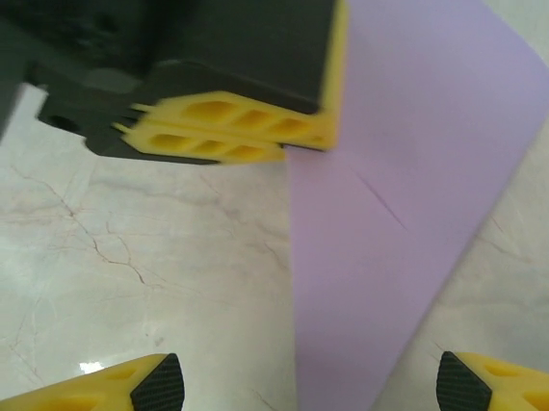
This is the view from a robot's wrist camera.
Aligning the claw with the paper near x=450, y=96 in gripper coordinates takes 67 millimeters right and 51 millimeters up.
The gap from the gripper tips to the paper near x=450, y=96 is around 145 millimeters.
